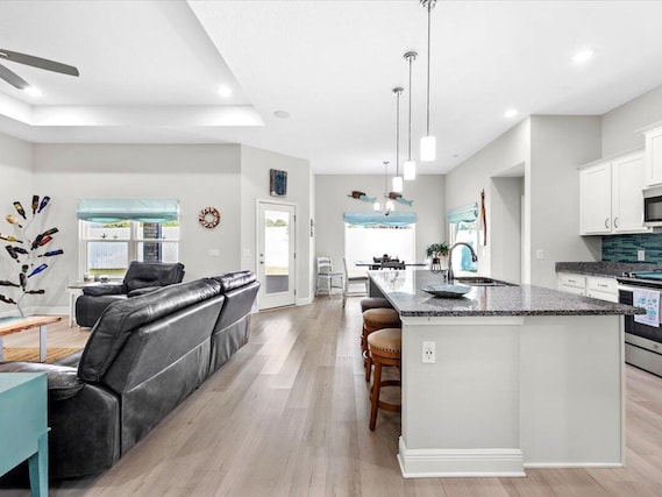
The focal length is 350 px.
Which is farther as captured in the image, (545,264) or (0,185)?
(0,185)

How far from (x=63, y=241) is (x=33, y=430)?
5.54m

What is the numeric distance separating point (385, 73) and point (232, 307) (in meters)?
2.67

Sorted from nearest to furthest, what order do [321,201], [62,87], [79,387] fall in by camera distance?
[79,387] < [62,87] < [321,201]

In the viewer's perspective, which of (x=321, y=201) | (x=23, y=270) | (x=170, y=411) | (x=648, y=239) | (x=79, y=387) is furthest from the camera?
(x=321, y=201)

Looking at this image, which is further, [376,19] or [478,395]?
[376,19]

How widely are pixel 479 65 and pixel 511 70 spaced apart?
0.34 metres

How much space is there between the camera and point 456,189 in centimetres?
723

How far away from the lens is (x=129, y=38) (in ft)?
11.1

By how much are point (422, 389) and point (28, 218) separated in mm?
6807

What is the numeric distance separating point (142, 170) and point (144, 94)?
1622 millimetres

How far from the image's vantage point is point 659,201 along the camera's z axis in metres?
3.20

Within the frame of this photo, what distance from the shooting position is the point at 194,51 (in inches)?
140

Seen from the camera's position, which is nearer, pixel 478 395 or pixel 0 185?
pixel 478 395

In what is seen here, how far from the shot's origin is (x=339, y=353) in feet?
12.4

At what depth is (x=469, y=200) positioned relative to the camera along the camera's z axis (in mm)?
6501

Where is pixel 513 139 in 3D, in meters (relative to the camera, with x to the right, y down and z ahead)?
(2.52, -1.50, 4.76)

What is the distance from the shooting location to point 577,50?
2920 mm

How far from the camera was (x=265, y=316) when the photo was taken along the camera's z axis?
5768mm

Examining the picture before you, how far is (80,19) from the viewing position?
3110 millimetres

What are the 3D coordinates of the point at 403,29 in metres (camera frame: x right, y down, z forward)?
(0.56, -1.69, 2.71)

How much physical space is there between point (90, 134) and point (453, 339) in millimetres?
6051

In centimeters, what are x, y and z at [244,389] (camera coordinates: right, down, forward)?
(-70, 114, 290)
